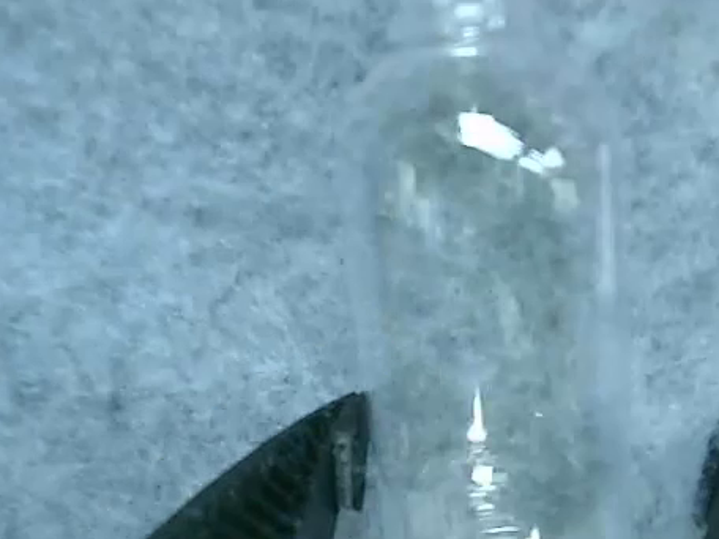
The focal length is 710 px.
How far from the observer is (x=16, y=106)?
0.128 m

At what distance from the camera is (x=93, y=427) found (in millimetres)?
144

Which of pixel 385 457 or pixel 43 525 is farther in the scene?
pixel 43 525

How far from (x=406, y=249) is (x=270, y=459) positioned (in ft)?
0.136

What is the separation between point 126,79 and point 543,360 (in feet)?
0.284

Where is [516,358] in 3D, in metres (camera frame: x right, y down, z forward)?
(0.028, 0.016, 0.125)

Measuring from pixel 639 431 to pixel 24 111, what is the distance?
12.3 centimetres

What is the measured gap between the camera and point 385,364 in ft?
0.420

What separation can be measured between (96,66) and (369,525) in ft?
0.310

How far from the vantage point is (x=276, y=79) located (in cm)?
12.0

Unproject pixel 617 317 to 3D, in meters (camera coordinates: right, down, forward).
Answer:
(0.046, 0.009, 0.123)

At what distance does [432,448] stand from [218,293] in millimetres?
48

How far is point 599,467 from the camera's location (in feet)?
0.430

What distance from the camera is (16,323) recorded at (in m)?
0.139

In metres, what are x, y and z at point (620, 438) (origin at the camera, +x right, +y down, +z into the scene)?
(0.049, 0.032, 0.130)

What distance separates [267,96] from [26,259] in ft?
0.178

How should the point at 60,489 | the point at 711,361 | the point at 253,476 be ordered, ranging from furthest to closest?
the point at 60,489 > the point at 711,361 > the point at 253,476

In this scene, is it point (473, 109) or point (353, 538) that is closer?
point (473, 109)

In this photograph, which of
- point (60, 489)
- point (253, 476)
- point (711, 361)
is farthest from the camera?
point (60, 489)

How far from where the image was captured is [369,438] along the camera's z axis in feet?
0.408

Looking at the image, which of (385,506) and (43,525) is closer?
(385,506)

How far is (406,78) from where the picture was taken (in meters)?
0.116

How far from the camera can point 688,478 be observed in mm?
130
